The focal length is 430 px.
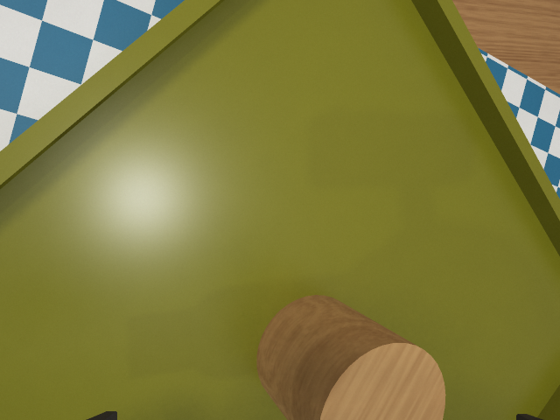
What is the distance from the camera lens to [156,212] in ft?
0.521

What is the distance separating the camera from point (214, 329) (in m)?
0.173

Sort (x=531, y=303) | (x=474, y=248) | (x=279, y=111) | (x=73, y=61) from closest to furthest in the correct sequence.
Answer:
(x=73, y=61), (x=279, y=111), (x=474, y=248), (x=531, y=303)

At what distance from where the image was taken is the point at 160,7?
0.155 m

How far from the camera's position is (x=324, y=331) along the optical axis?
0.512ft

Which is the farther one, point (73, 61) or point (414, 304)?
point (414, 304)

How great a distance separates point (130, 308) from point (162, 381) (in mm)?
32

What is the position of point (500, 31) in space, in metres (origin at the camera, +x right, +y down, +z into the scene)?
(0.115, -0.093, 0.224)

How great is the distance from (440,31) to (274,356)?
0.159m

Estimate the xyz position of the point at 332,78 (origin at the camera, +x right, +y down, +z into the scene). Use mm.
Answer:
(22, -56, 182)

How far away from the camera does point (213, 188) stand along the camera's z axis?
0.546 feet

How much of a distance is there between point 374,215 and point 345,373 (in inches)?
3.29

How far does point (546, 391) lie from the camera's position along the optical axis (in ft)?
0.864

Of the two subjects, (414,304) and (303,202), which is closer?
(303,202)

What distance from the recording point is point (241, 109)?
0.167m

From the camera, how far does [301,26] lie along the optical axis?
0.174 meters

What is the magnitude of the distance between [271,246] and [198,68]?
0.247 ft
